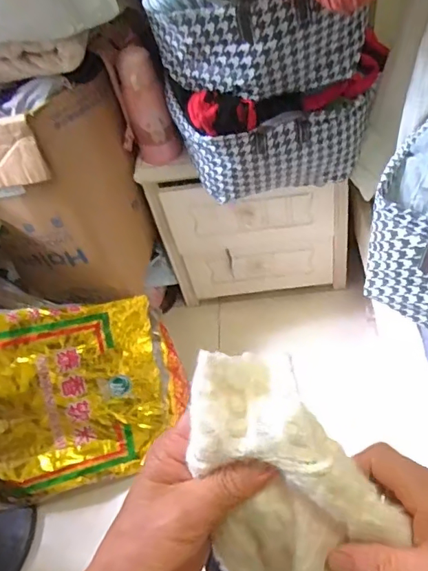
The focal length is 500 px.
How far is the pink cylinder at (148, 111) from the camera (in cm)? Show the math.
Edge pixels: (129, 44), (165, 164)
Real size ≈ 23.8 cm
Size in the image = √((165 − 129)² + (164 − 44)²) = 125 px
Distance from the camera = focal length × real size ÷ size in the image = 500 × 23.8 ÷ 125 = 95.2 cm
